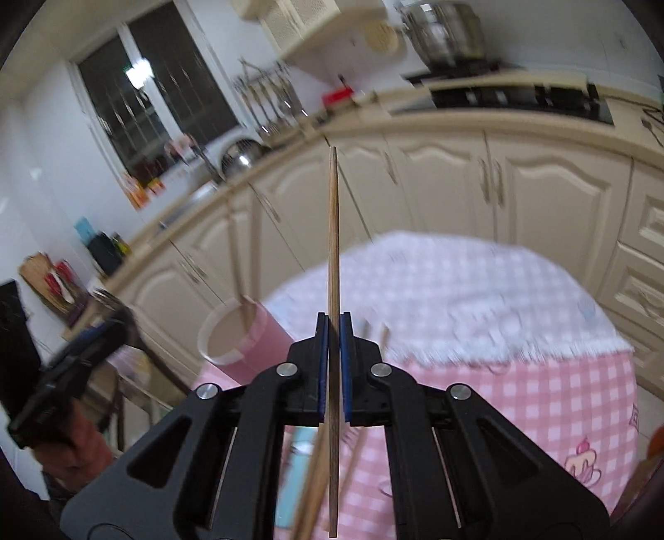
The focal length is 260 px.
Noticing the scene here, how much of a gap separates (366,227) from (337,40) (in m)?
1.27

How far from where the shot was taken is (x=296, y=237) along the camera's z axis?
125.4 centimetres

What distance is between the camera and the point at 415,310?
0.941 ft

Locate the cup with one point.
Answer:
(241, 337)

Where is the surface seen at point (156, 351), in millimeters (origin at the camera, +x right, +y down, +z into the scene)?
(-917, 492, 1017)

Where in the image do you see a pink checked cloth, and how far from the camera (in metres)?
(519,399), 0.157 metres

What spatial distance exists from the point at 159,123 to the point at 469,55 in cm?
169.6

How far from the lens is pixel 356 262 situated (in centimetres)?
39.8

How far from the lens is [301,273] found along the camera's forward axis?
4.399 ft

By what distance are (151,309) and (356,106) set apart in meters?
1.63

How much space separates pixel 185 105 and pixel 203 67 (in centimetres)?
29.5

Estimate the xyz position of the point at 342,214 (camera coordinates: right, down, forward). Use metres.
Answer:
(0.043, -0.224, 1.360)

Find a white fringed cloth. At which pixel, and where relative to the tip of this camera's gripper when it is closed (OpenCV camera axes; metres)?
(457, 291), offset (0.144, 0.005, 0.149)

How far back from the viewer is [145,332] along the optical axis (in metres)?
0.96

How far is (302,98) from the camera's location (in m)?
1.54

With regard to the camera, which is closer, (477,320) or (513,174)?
(477,320)

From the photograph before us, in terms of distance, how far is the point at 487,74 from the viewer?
0.56 meters

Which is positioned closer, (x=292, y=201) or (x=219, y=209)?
(x=219, y=209)

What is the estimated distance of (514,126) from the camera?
0.43 metres

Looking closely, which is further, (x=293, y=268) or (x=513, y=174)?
(x=293, y=268)
